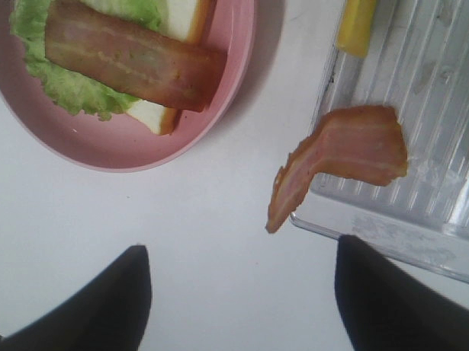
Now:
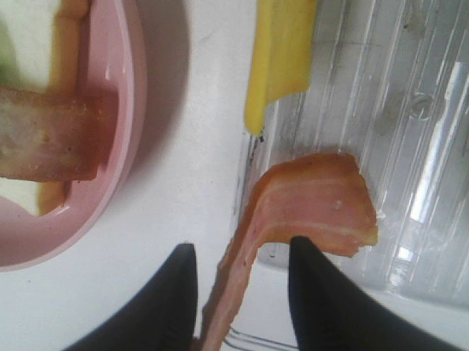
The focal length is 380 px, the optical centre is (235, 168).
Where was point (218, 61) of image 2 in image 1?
[302, 34]
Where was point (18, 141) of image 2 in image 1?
[160, 74]
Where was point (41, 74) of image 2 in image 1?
[182, 31]
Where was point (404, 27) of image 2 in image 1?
[437, 17]
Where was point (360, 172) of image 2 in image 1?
[398, 121]
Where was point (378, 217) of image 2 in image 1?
[408, 157]
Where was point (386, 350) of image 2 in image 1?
on the gripper
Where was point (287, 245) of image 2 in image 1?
[335, 178]
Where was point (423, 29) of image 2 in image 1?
[450, 20]
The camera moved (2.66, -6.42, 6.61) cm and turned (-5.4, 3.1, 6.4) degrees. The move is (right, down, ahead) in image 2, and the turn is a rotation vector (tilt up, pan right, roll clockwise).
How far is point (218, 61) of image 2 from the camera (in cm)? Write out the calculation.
Same point in image 1: (302, 34)
Lens distortion: small
Corrected for the turn = (302, 34) rotated by (5.4, -3.1, -6.4) degrees = (265, -12)
Disparity in y = -12 - 61 = -73 px
Pixels from centre = -12 - 168 = -180 px
Depth = (focal length * move down - pixels from centre * move ahead) / disparity = (380 * (-6.42) - (-180) * 6.61) / (-73) = (-2439.6 - (-1189.8)) / (-73) = -1249.8 / (-73) = 17.1 cm
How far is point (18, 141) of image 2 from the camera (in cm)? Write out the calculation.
Same point in image 1: (160, 74)
Lens distortion: small
Corrected for the turn = (160, 74) rotated by (5.4, -3.1, -6.4) degrees = (123, 44)
Disparity in x = 123 - 18 = 105 px
Pixels from centre = 123 - 235 = -112 px
Depth = (focal length * move right - pixels from centre * move ahead) / disparity = (380 * 2.66 - (-112) * 6.61) / 105 = (1010.8 - (-740.32)) / 105 = 1751.12 / 105 = 16.7 cm
